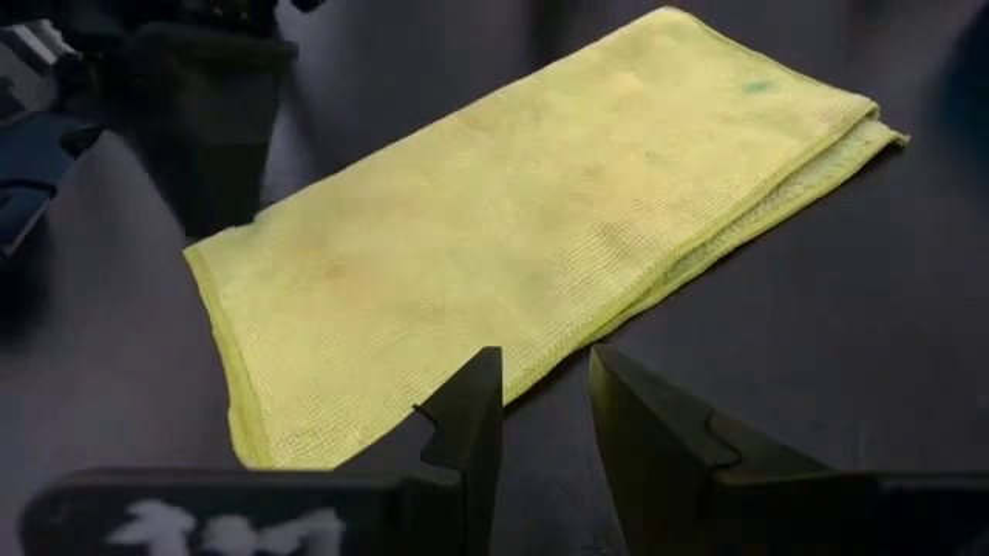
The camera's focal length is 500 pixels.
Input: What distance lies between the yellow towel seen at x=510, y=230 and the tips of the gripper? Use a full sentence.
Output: The distance from the fingertips to the yellow towel is 0.121 metres.
